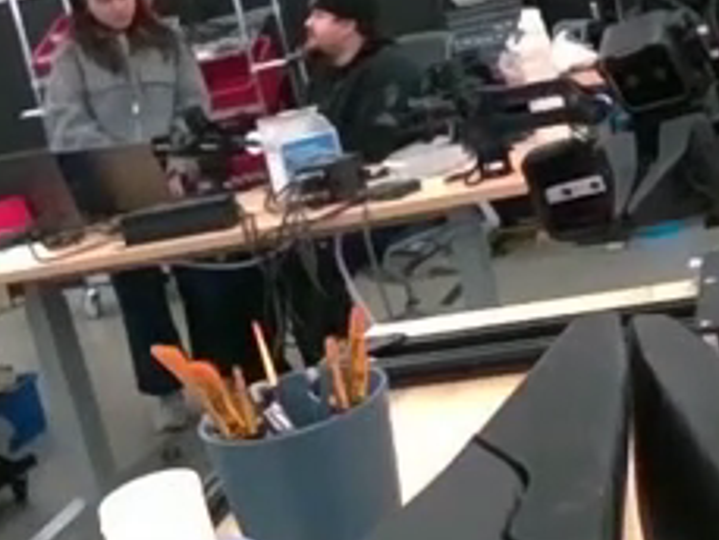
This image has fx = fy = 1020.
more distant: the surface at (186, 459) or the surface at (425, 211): The surface at (186, 459)
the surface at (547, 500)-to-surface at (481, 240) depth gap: 2.61 m
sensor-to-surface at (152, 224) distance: 2.45 m
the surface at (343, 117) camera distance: 2.66 m
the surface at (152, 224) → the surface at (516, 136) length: 0.86 m
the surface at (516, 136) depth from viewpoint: 2.27 m
